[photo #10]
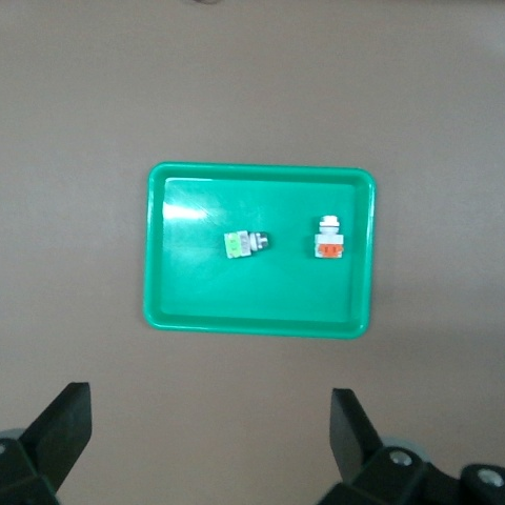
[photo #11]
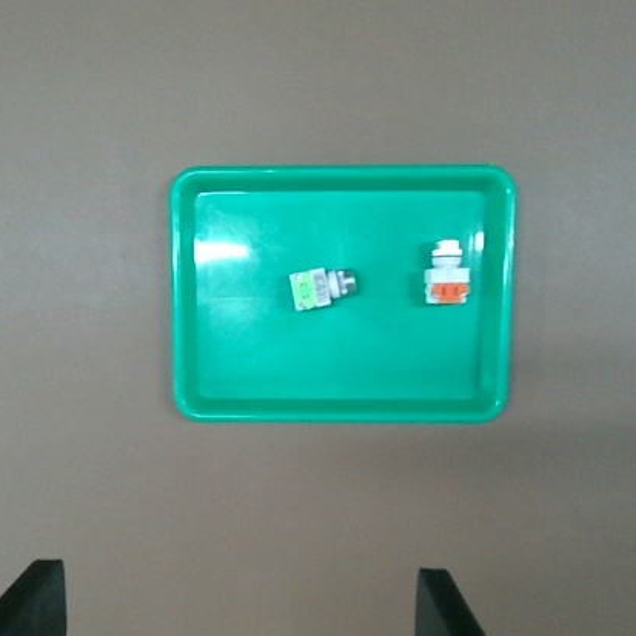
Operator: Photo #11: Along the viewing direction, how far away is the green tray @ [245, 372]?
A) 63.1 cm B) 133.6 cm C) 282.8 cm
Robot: A) 63.1 cm
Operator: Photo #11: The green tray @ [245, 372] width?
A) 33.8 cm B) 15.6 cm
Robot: A) 33.8 cm
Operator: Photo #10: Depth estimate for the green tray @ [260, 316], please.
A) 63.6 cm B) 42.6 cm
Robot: A) 63.6 cm
